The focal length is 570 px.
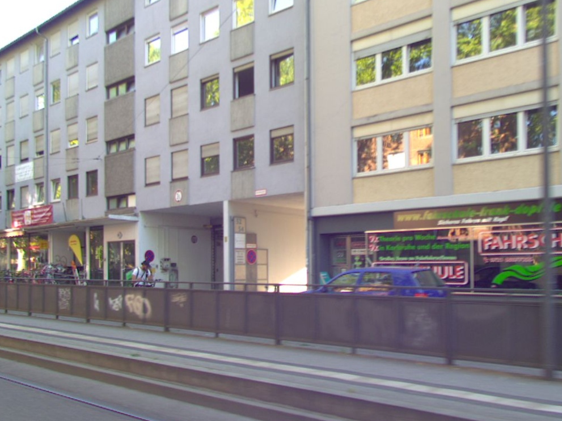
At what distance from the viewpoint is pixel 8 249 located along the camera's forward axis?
36316 millimetres

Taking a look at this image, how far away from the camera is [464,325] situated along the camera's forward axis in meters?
6.78

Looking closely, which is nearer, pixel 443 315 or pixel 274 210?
pixel 443 315

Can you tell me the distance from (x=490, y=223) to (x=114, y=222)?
17.2 meters

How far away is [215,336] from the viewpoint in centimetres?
1032

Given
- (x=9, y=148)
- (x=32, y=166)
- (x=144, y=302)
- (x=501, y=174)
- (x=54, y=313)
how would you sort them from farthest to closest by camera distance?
(x=9, y=148), (x=32, y=166), (x=501, y=174), (x=54, y=313), (x=144, y=302)

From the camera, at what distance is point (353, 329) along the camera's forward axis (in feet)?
25.8

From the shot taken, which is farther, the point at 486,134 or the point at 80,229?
the point at 80,229

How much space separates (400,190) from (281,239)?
8.57m

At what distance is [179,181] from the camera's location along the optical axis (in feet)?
82.5

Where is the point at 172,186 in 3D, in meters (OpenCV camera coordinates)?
(-4.84, -1.03, 25.23)

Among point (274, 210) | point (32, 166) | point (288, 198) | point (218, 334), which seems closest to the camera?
point (218, 334)

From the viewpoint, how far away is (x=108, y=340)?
9233mm

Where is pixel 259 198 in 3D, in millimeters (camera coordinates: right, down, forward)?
(-841, -442, 21693)

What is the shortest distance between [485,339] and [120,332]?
6992mm

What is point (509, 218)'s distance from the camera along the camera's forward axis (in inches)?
605

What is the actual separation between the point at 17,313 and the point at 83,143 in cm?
1742

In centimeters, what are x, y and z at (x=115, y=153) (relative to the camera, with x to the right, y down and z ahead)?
(-828, -273, 2857)

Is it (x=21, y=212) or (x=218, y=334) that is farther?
(x=21, y=212)

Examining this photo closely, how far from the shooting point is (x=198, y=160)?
79.4ft

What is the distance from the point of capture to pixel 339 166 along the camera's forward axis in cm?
1906

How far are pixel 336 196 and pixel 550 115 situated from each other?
12899mm

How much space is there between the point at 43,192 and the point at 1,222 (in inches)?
239
